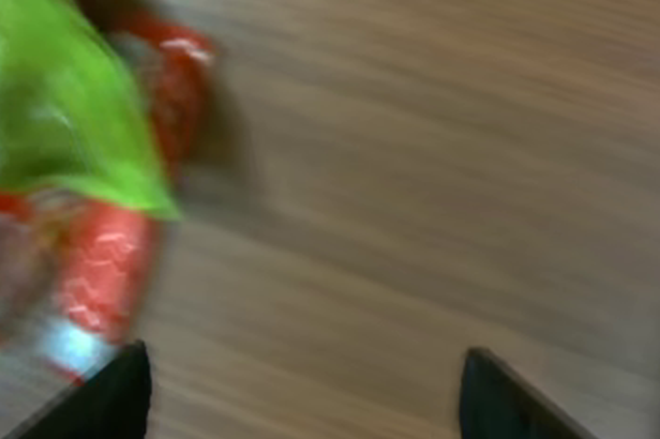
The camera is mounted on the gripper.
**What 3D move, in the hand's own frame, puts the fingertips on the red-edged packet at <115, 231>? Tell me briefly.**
You'd move 2.9 in left, 2.2 in down and 5.1 in forward.

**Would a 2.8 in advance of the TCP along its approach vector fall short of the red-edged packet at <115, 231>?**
Yes.

